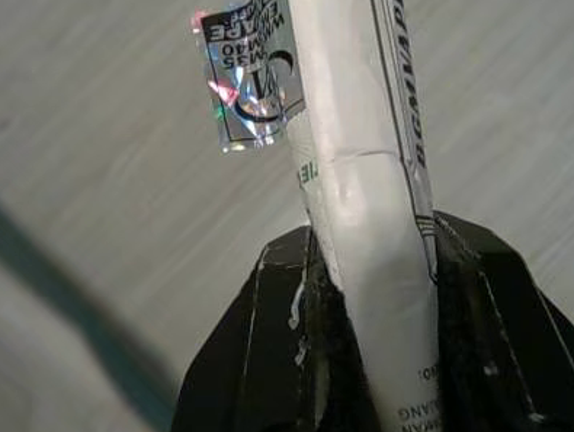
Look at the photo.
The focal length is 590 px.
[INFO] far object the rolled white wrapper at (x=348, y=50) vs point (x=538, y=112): Point (x=538, y=112)
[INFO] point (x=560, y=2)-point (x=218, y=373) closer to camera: Point (x=218, y=373)
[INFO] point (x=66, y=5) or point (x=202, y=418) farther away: Point (x=66, y=5)
